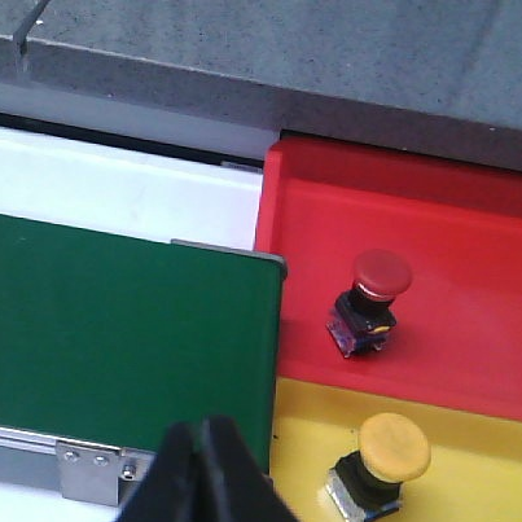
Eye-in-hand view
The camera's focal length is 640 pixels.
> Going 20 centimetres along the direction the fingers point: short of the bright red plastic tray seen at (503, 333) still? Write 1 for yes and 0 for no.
1
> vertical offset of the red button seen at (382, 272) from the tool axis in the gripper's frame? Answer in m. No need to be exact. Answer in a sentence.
For the arm to point straight at the red button seen at (382, 272), its up/down shift in gripper coordinates is 0.06 metres down.
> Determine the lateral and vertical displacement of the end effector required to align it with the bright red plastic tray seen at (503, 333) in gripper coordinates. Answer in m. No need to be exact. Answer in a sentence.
Aligning the claw with the bright red plastic tray seen at (503, 333) in the gripper's own frame takes 0.23 metres to the right and 0.13 metres down.
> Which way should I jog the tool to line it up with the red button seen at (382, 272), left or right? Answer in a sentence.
The side of the gripper that the red button seen at (382, 272) is on is the right.
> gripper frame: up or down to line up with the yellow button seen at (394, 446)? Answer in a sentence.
In the gripper's frame, the vertical direction toward the yellow button seen at (394, 446) is down.
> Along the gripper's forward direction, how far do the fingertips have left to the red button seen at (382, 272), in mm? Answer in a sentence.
The approach-axis offset between the TCP and the red button seen at (382, 272) is 293 millimetres.
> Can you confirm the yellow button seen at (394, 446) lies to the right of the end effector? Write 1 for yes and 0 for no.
1
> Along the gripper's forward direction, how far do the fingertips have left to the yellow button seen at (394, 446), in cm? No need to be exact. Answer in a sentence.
For the fingertips to be even with the yellow button seen at (394, 446), the arm must advance 19 centimetres.
